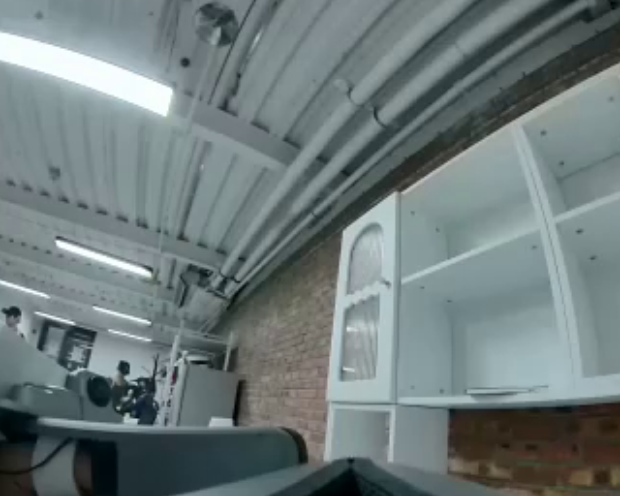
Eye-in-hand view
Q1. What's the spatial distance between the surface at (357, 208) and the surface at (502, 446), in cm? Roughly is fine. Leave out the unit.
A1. 155

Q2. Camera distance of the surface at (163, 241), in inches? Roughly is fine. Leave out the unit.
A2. 125

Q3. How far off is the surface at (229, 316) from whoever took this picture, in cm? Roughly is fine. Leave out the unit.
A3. 392

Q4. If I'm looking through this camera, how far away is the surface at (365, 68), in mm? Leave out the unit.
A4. 1548

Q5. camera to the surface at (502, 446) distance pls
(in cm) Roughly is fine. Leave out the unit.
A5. 55

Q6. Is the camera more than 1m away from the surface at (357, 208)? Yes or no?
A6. yes

